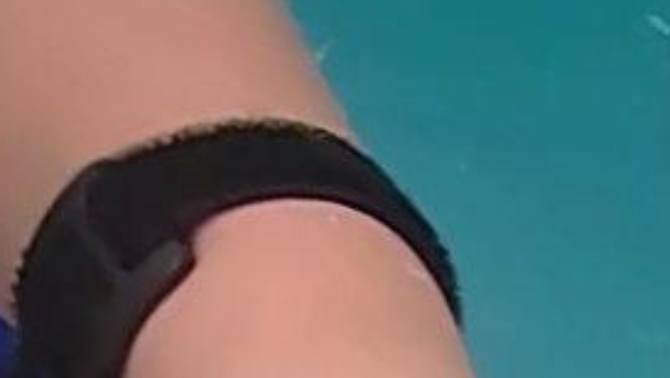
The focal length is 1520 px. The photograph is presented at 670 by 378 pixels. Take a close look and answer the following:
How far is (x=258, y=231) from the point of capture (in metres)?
0.214

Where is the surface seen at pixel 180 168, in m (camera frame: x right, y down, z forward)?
(-0.023, -0.003, 0.223)

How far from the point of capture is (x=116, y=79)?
27.4cm

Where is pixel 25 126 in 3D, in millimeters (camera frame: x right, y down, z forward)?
(-55, -11, 275)

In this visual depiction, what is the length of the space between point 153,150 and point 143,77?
5.0cm

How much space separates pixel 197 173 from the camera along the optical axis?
22.3 cm

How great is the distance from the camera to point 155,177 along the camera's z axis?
0.223 metres

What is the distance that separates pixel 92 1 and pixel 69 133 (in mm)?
29

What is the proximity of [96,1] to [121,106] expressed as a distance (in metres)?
0.025

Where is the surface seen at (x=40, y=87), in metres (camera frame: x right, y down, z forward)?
(-0.053, -0.018, 0.275)

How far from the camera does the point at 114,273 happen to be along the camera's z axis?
214 mm

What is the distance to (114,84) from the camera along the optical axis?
0.899 ft

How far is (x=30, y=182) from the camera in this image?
0.279 meters

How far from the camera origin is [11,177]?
282 millimetres

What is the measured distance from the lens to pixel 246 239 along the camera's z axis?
0.213 meters
